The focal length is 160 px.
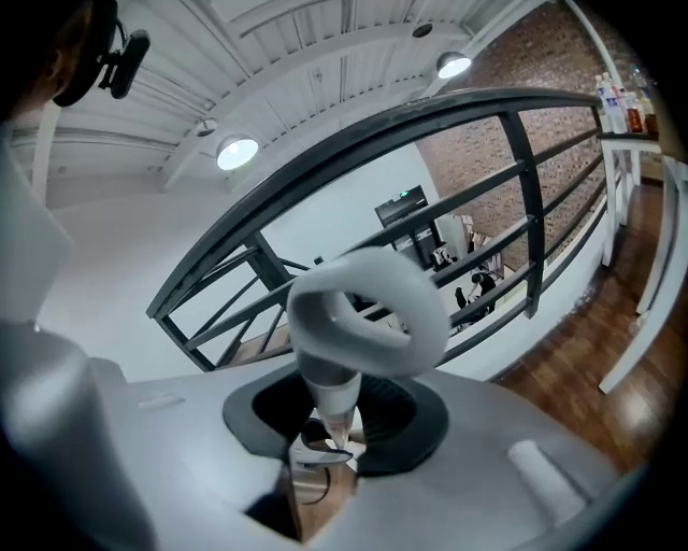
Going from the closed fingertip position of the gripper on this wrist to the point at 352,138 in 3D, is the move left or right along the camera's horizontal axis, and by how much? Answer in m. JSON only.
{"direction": "right", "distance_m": 0.028}

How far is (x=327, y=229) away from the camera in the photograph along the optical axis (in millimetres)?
5299

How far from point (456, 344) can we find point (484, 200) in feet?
15.370

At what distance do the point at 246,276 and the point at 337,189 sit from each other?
12.366ft

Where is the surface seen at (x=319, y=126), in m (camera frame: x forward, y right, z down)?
(2.838, -0.459, -3.156)

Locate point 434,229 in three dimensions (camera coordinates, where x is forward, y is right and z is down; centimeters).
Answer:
(565.0, 361.8, -159.1)

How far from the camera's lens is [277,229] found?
199.11 inches

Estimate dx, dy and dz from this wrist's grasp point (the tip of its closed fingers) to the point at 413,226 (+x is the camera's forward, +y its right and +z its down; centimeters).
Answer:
(22.8, 16.7, -15.1)

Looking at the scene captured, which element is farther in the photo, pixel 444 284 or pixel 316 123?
pixel 316 123

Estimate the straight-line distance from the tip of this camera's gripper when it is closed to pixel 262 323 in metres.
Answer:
2.784

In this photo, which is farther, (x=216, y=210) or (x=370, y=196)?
(x=370, y=196)

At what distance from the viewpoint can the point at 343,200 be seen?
5.010 metres

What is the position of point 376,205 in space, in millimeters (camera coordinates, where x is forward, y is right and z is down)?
(5128, 1197, -2203)

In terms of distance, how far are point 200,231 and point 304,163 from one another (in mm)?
2906

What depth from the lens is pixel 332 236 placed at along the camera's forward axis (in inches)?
211.48

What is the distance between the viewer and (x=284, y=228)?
5.221 metres

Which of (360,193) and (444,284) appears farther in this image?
(360,193)

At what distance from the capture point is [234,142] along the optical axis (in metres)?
1.186

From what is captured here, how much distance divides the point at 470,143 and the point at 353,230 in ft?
13.605

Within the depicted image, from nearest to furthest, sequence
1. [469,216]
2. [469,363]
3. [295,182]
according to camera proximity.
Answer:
[295,182]
[469,363]
[469,216]

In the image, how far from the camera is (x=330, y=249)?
5.505 meters

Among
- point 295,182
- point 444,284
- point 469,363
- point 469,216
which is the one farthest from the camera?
point 469,216

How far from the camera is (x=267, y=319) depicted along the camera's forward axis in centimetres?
256.8

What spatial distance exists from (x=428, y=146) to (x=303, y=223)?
4795 millimetres

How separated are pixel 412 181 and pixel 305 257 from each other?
4.550 metres

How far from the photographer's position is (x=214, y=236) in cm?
32.0

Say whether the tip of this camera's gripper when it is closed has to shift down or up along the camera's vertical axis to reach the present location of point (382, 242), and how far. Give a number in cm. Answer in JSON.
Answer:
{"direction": "up", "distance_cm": 11.6}
